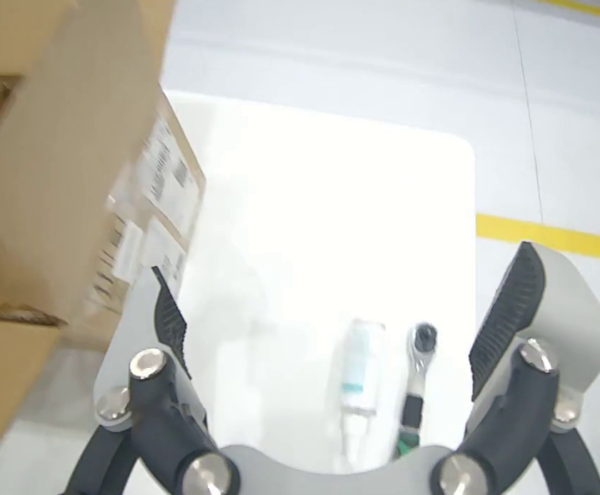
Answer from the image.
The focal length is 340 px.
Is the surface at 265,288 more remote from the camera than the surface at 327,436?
yes
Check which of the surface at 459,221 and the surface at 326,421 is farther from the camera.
the surface at 459,221
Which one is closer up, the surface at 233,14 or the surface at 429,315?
the surface at 429,315
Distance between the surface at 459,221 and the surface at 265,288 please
27.4cm
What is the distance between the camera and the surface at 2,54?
35.8cm
